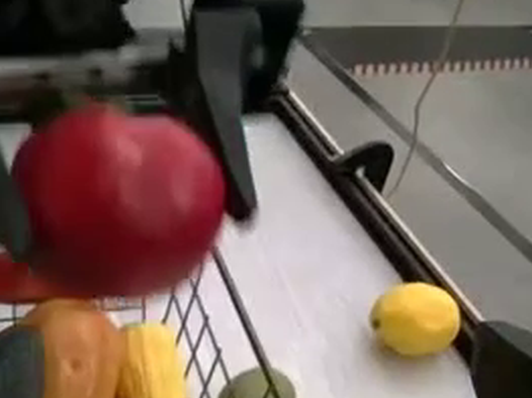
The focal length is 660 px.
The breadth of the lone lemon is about six centimetres.
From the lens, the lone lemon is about forty-seven centimetres away.
